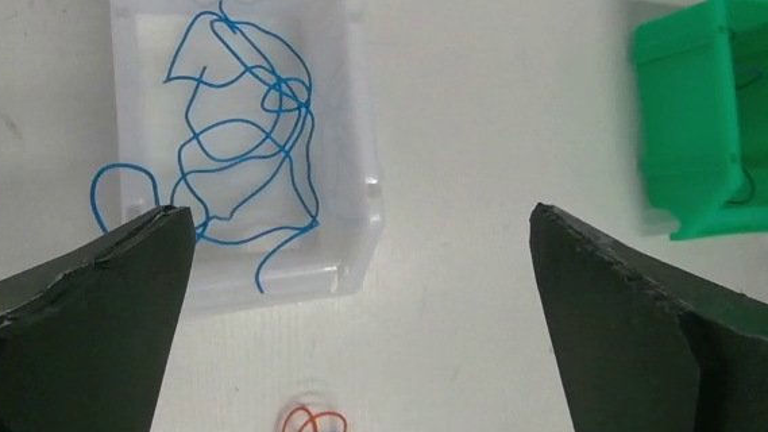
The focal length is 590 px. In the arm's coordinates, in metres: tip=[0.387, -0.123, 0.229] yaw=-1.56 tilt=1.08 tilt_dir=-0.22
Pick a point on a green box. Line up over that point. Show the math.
Green box: at (725, 60)
Going straight down, the gripper lands at: (228, 231)
Gap right in the picture ~ 0.309 m
Gap up in the picture ~ 0.114 m
Picture right, in the arm's axes = (cos(yaw), sin(yaw)) = (cos(-1.56), sin(-1.56)) = (0.011, -1.000)
Picture up, in the arm's axes = (-sin(yaw), cos(yaw)) = (1.000, 0.011)
Move = gap right * picture right + gap up * picture up = 0.309 * (0.011, -1.000) + 0.114 * (1.000, 0.011) = (0.117, -0.308) m
New position = tip + move = (0.387, -0.123) + (0.117, -0.308) = (0.504, -0.431) m
Distance to move = sqrt(0.117**2 + (-0.308)**2) = 0.329 m
Lined up to begin with (within 0.02 m)? 0.329 >= 0.02, so no
